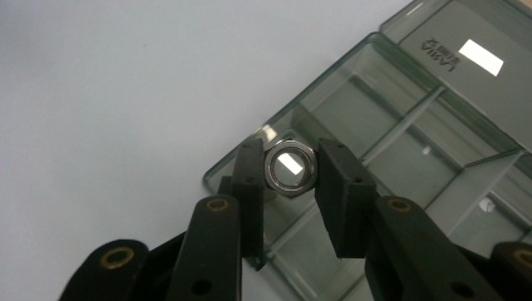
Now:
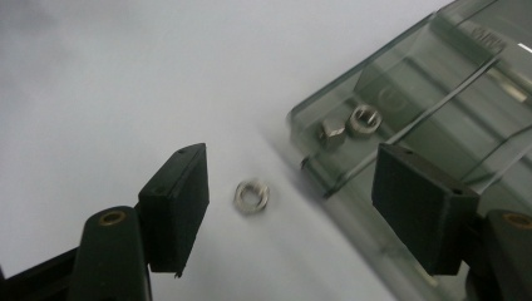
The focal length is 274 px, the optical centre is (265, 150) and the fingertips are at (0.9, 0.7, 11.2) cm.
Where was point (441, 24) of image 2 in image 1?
[383, 44]
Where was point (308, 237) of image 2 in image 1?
out of view
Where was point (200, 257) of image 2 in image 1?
out of view
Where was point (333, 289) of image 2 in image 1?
out of view
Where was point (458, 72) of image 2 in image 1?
[409, 91]
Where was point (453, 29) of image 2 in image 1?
[395, 48]
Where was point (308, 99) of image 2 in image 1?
[221, 161]
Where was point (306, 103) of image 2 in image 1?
[219, 166]
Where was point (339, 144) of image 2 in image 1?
[273, 197]
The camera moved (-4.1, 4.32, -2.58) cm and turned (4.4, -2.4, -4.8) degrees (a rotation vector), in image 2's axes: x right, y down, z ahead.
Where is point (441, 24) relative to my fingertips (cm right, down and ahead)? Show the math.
In image 1: (383, 44)
Lens distortion: small
Without the rotation = (383, 44) rotated by (-4.4, 2.4, 4.8) degrees = (401, 76)
Parallax in y = 76 − 24 = 52 px
Pixels from centre = 76 − 150 = -74 px
Depth = (focal length × move down − pixels from centre × move ahead) ÷ parallax = (274 × 4.32 − (-74) × (-2.58)) ÷ 52 = (1183.68 − 190.92) ÷ 52 = 992.76 ÷ 52 = 19.1 cm
Right of the camera = (x − centre x) × depth ÷ focal length = (441 − 265) × 19.1 ÷ 274 = 12.3 cm
Down from the camera = (y − centre y) × depth ÷ focal length = (24 − 150) × 19.1 ÷ 274 = -8.8 cm
From the fingertips = (right, down, depth) − fingertips = (12.3, -8.8, 19.1) − (0.9, 0.7, 11.2) = (11.4, -9.5, 7.9) cm
Between the fingers? no
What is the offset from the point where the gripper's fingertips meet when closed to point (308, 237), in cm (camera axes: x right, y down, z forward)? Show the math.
In image 1: out of view, so can't triangulate
Depth by eye ≈ 17.4 cm
Right of the camera = (x − centre x) × depth ÷ focal length = (308 − 265) × 17.4 ÷ 274 = 2.7 cm
Down from the camera = (y − centre y) × depth ÷ focal length = (237 − 150) × 17.4 ÷ 274 = 5.5 cm
From the fingertips = (right, down, depth) − fingertips = (2.7, 5.5, 17.4) − (0.9, 0.7, 11.2) = (1.8, 4.8, 6.2) cm
Between the fingers? no
